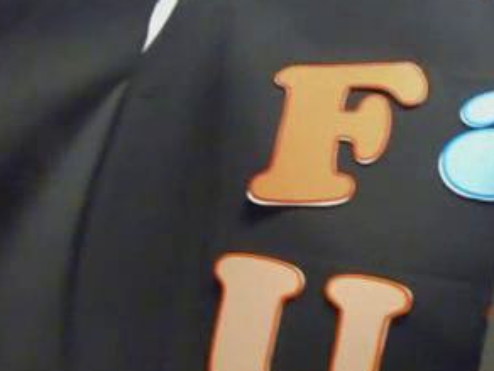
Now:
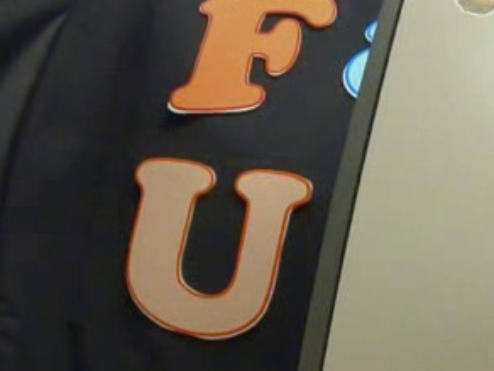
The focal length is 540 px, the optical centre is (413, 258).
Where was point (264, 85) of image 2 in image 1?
[353, 175]
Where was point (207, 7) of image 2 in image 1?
[283, 78]
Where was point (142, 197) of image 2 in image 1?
[224, 296]
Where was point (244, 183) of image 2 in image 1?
[335, 288]
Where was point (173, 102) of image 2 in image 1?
[253, 191]
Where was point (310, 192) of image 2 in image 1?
[409, 301]
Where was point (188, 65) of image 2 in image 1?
[268, 148]
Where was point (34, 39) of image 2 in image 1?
[94, 113]
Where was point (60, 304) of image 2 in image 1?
out of view
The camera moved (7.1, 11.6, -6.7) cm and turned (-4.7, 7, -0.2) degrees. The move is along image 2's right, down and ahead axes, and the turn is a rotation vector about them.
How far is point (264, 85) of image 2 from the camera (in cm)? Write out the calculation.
Match in image 1: (353, 175)
Lens distortion: too large to triangulate
Depth by eye: about 90.1 cm
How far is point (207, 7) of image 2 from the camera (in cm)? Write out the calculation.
Match in image 1: (283, 78)
Lens distortion: too large to triangulate
Depth by eye: about 92.4 cm
